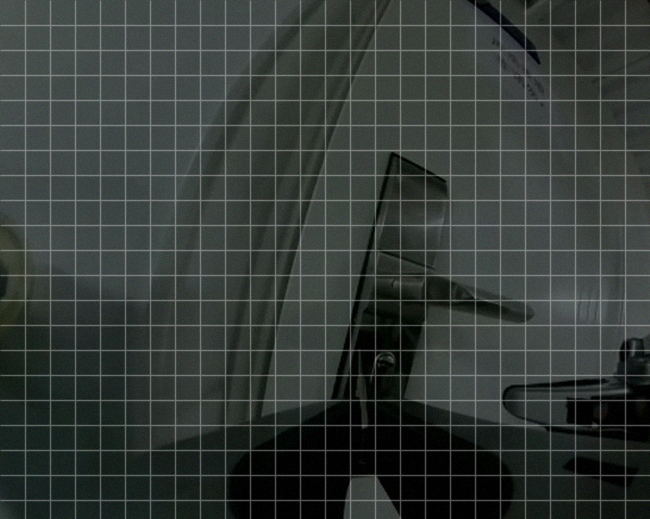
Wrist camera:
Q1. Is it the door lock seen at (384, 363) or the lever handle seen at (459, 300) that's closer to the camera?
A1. The lever handle.

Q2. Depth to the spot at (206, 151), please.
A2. 18.6 cm.

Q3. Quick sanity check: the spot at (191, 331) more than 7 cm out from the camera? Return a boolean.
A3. True

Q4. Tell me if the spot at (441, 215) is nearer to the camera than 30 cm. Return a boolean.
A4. True

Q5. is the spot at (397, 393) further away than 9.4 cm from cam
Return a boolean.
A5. True

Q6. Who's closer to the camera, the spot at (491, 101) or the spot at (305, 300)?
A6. The spot at (305, 300).

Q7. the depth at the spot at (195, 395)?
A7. 16.0 cm.

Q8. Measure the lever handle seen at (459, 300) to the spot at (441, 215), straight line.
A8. 10.2 cm.

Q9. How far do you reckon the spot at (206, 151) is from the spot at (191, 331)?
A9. 15.4 cm.

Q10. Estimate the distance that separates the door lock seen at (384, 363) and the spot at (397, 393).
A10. 3.6 cm.

